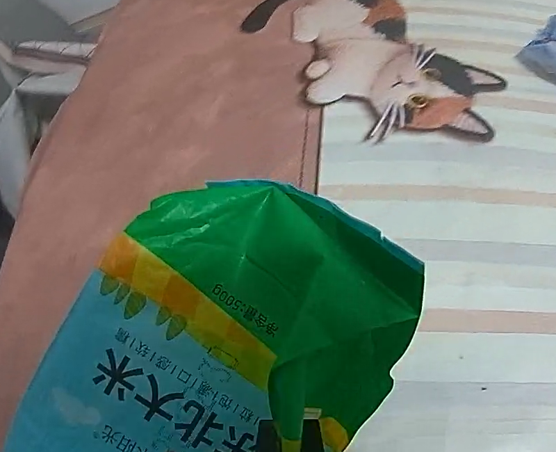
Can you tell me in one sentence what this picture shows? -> A green and blue plastic bag with Chinese writing lies on a pink and striped surface printed with a calico cat.
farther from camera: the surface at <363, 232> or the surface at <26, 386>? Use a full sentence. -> Comparing the surface at <26, 386> and the surface at <363, 232>, the more distant object is the surface at <26, 386>.
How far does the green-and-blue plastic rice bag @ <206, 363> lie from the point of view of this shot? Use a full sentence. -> The depth of the green-and-blue plastic rice bag @ <206, 363> is 108 mm.
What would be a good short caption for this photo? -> Rice bag beside a printed calico cat
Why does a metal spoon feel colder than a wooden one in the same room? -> Metal conducts heat away from your hand faster than wood does.
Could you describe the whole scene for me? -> A crinkled green, yellow and blue plastic bag with Chinese text lies at the bottom of the view, with dark gripper tips at the lower edge. Beneath it is a surface that is pink on the left and pale with stripes on the right, decorated with a calico cat near the top. A bit of something blue shows at the right edge, and there are grey and white things at the upper left.
